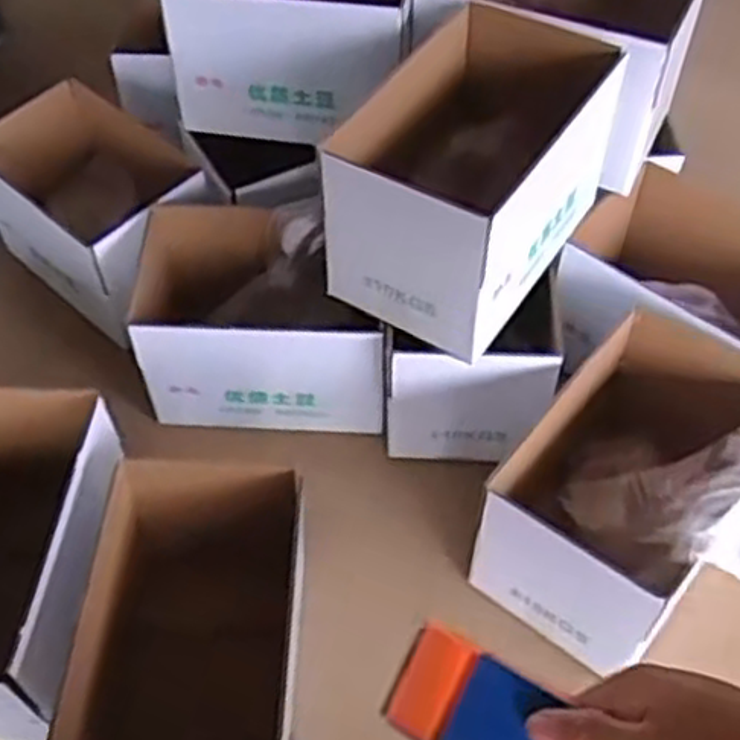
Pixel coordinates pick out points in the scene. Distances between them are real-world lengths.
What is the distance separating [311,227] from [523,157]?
0.360 metres

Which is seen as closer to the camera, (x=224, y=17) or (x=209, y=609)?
(x=209, y=609)

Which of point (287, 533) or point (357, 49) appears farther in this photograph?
point (357, 49)

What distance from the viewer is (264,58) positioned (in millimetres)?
1558

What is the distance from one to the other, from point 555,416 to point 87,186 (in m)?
1.025

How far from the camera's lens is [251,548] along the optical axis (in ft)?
4.371

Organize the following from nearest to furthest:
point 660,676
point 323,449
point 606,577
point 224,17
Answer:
point 660,676, point 606,577, point 224,17, point 323,449

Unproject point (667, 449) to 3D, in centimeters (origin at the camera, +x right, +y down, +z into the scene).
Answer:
(44.7, 11.7, 154.3)

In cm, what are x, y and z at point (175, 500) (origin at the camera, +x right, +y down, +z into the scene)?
(-26.2, 17.4, 132.0)

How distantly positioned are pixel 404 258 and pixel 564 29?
420 mm

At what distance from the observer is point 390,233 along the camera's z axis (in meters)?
1.301

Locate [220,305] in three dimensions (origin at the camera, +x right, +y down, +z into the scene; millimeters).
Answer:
(-262, -113, 1689)

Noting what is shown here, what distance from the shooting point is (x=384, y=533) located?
1589mm

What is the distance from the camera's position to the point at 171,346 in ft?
4.936

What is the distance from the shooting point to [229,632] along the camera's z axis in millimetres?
1319

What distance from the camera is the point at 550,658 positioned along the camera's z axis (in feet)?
4.895

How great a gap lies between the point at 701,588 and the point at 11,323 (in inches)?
53.67

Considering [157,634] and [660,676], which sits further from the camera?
[157,634]

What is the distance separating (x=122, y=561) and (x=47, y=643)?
0.137 metres

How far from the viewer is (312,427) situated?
1688mm

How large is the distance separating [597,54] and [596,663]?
855 millimetres

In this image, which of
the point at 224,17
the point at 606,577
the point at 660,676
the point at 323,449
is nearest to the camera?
the point at 660,676

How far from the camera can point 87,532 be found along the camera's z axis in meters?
1.273
